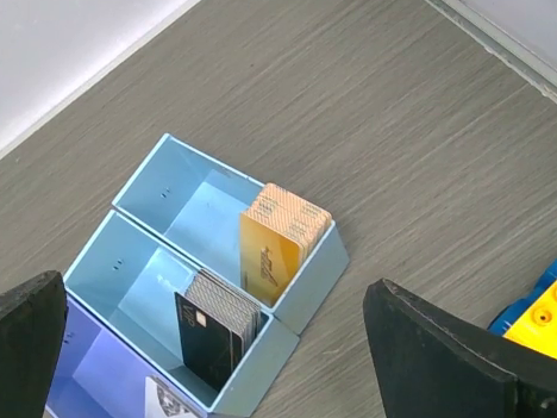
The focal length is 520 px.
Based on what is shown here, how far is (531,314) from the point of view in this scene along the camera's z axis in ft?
0.936

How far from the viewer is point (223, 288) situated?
1.149 feet

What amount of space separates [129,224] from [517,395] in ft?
1.254

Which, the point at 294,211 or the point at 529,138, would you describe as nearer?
the point at 294,211

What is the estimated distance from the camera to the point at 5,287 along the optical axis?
0.506m

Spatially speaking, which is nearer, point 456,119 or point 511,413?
point 511,413

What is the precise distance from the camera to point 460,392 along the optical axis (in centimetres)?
9.3

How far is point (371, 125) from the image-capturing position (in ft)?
1.490

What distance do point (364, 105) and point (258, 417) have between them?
27.5 centimetres

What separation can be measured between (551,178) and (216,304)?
0.836 ft

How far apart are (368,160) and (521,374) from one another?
1.203 ft

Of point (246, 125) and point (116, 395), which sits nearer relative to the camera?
point (116, 395)

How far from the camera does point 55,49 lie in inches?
22.24

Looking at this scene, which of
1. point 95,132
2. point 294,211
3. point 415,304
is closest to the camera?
point 415,304

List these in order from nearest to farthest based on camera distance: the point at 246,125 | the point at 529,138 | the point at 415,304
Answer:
the point at 415,304 → the point at 529,138 → the point at 246,125

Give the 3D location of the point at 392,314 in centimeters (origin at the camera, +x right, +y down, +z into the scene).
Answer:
(2.7, 2.6, 12.8)

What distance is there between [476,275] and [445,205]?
0.059 metres

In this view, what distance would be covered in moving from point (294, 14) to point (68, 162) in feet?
0.950

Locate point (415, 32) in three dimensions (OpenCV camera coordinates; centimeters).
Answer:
(12.1, -15.6, 48.0)

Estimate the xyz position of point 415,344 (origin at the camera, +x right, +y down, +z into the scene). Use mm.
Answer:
(29, 29, 113)

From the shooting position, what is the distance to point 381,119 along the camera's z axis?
17.83 inches

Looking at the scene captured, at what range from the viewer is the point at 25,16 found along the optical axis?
1.715 feet

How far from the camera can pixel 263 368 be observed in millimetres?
358
